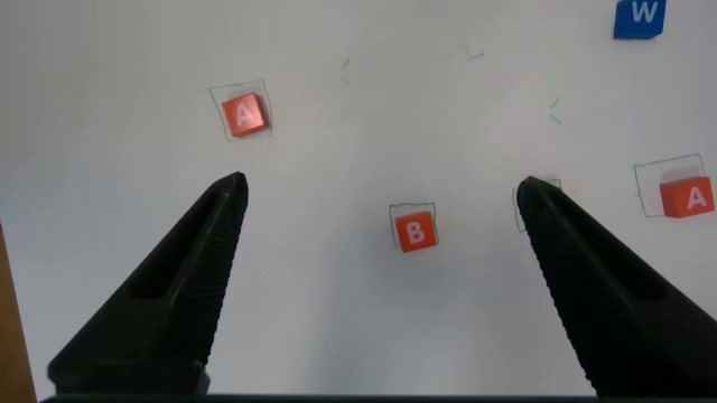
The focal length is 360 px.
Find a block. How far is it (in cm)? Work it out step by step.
Location: (688, 200)
Endpoints: (683, 180), (690, 215)
Apparent span = sqrt((690 - 683)^2 + (215 - 180)^2) = 36 px
Physical span: about 3.0 cm
Depth = focal length * physical span / apparent span = 360 * 3.0 / 36 = 30.0 cm
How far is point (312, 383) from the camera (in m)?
0.332
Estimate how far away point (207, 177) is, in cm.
32.4
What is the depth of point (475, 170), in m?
0.316
